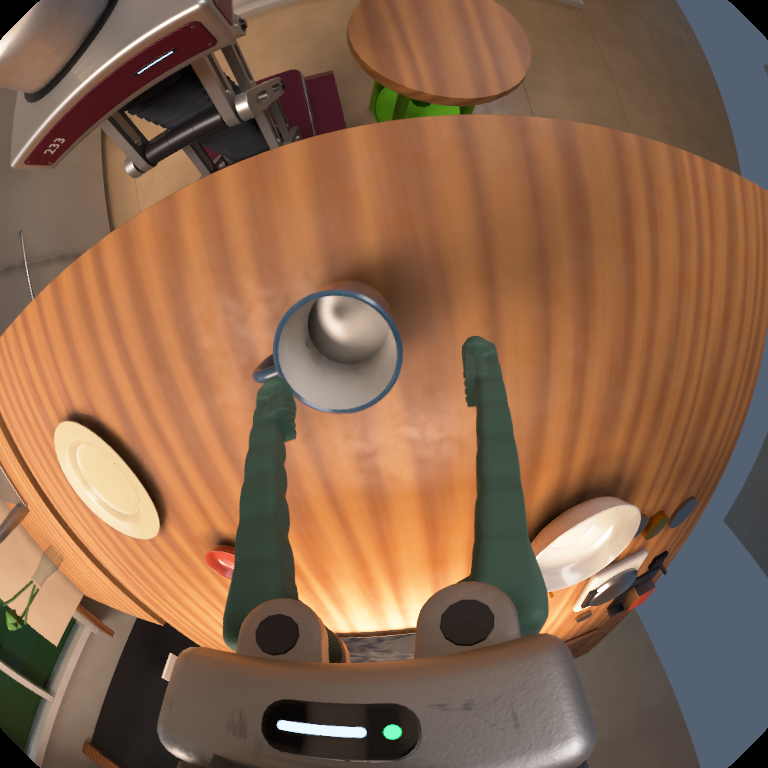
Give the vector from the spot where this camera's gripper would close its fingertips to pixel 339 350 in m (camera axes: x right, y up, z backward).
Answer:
(-0.039, 0.028, -0.125)

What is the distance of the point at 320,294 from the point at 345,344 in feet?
0.36

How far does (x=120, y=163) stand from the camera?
84.2cm

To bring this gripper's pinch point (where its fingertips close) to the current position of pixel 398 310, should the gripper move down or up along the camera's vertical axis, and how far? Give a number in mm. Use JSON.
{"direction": "up", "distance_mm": 65}

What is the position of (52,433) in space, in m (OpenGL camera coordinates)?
(-0.644, -0.096, -0.349)

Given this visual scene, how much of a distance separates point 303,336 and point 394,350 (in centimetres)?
9.4

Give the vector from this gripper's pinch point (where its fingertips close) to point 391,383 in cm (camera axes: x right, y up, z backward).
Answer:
(1.0, -0.5, -4.2)

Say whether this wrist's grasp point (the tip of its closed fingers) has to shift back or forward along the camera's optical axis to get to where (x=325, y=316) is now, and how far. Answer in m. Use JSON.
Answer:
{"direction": "forward", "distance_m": 0.111}

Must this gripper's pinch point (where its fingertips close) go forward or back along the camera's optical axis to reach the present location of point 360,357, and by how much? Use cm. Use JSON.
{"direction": "forward", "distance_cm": 12.9}

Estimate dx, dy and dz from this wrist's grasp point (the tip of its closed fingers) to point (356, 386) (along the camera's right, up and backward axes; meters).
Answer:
(-0.018, -0.007, -0.083)

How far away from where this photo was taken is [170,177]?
92.4cm

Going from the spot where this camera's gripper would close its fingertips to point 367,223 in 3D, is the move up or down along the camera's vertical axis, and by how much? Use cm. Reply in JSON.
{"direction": "up", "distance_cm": 14.0}

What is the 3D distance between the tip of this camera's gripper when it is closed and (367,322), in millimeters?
127

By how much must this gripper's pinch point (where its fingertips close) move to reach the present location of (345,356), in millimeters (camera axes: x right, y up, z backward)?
(-33, 22, -128)

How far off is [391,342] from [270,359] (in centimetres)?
10.8

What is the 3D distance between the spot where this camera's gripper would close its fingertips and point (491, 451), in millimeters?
99

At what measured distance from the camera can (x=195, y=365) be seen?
307 millimetres

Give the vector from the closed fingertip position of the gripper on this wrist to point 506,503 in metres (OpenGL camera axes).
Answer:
(0.033, -0.033, 0.108)

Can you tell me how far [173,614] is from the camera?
2.079 ft

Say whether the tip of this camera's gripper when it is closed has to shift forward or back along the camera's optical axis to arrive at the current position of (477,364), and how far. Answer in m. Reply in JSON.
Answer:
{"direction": "back", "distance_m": 0.036}
